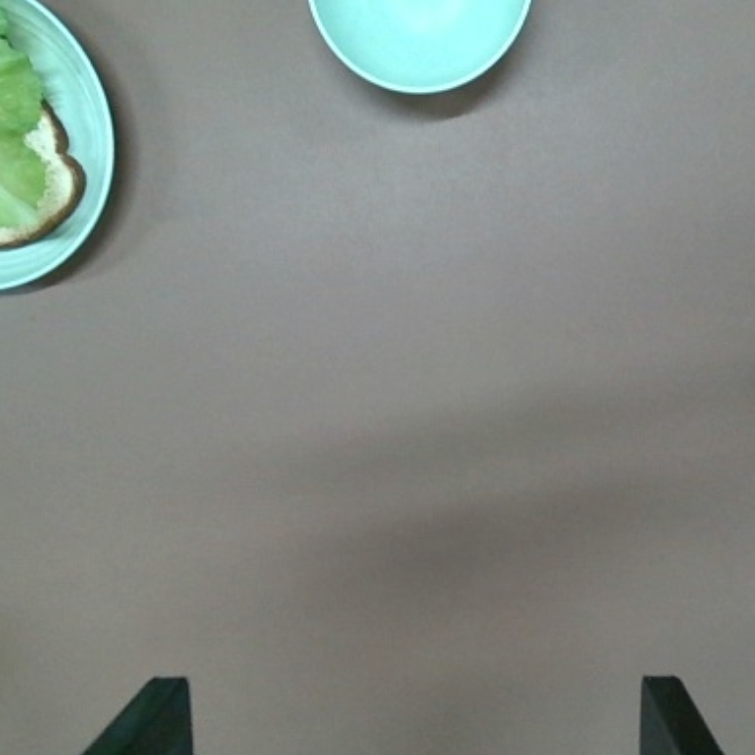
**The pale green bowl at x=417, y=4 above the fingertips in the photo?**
yes

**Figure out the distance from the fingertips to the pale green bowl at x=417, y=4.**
roughly 0.450m

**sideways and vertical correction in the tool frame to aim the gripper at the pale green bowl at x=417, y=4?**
left by 0.021m; up by 0.288m

